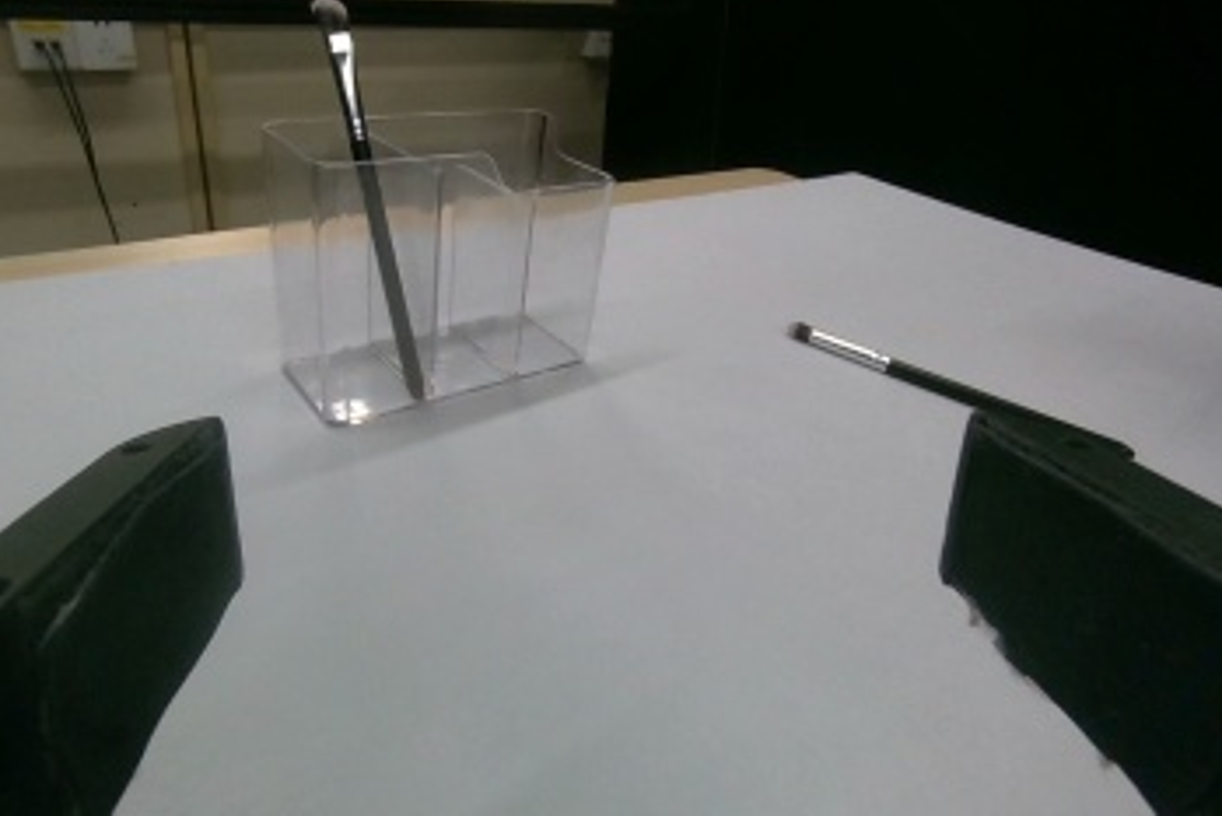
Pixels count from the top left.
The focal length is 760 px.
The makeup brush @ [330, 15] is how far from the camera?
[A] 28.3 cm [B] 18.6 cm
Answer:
[A]
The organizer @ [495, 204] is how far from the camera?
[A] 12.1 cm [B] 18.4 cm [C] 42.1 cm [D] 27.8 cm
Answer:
[D]
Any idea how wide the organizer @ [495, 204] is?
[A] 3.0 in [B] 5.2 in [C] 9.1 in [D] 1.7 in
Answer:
[B]
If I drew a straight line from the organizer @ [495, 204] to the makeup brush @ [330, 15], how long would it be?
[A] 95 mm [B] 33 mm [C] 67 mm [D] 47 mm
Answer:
[A]
